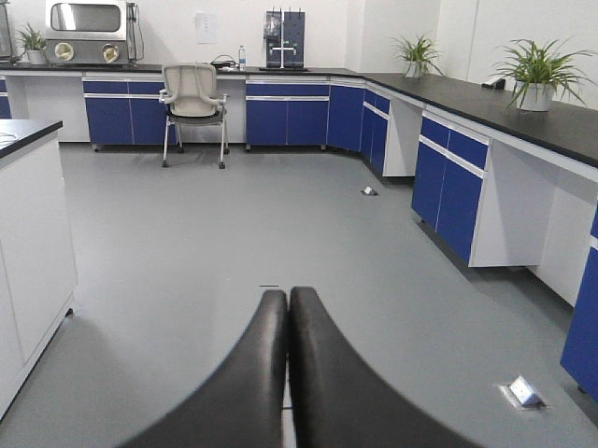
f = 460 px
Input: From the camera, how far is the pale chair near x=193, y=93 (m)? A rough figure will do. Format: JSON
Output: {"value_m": 3.8}
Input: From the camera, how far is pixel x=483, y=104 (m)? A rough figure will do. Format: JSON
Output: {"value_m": 2.4}
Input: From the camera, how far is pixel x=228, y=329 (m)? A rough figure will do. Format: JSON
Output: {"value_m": 1.8}
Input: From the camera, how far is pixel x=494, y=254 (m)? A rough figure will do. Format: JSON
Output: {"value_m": 2.2}
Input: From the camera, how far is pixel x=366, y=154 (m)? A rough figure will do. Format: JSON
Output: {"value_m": 4.1}
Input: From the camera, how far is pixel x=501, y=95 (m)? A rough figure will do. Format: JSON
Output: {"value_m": 2.8}
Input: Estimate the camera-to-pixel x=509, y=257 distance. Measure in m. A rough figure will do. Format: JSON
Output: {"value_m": 2.2}
